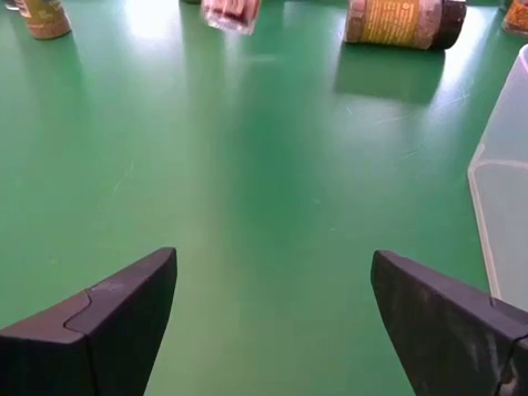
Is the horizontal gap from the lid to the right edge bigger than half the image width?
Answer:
no
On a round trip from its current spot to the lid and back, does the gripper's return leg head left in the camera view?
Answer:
yes
